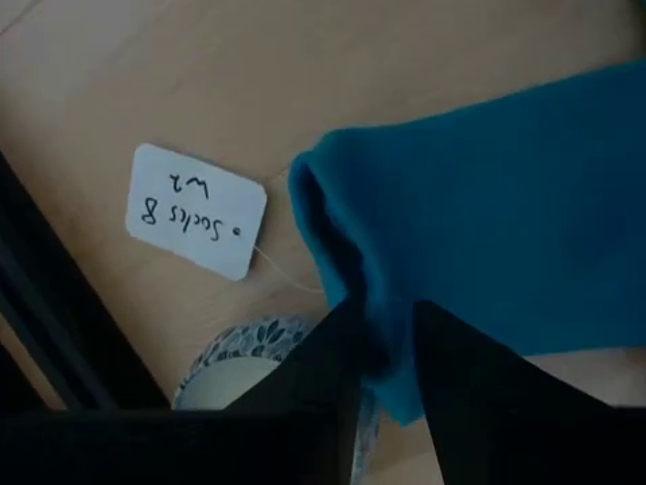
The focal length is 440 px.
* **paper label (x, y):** column 195, row 213
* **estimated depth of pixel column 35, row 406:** 7.3 in
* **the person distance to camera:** no person in this image
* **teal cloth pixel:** column 534, row 231
